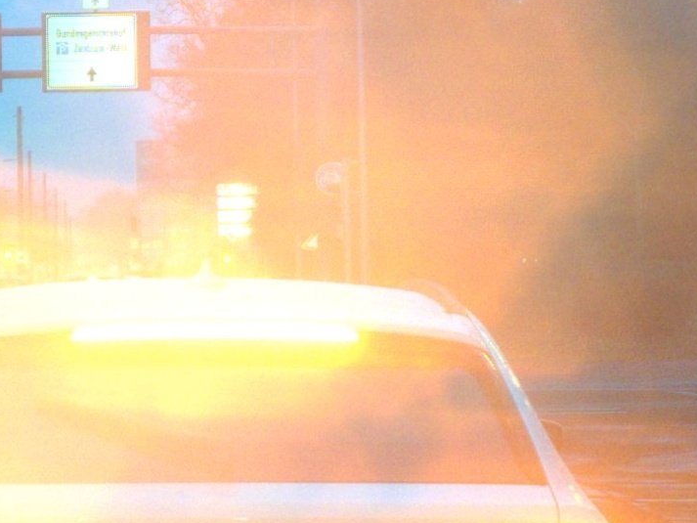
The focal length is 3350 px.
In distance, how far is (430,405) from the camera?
627 cm

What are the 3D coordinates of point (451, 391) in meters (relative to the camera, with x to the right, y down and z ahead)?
(0.19, 0.24, 6.24)

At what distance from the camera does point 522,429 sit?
6204 mm

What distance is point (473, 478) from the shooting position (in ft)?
20.5

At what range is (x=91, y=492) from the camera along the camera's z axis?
621cm

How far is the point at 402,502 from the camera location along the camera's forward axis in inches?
246

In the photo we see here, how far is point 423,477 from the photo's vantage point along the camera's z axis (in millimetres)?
6238

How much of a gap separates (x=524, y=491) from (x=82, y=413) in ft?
2.73

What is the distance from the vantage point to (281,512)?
246 inches

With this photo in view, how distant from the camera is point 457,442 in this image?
6289mm

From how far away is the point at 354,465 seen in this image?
6.28m

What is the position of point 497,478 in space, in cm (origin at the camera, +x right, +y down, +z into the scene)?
(27, 40, 618)

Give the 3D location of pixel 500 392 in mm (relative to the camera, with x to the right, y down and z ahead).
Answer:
(283, 241, 6252)
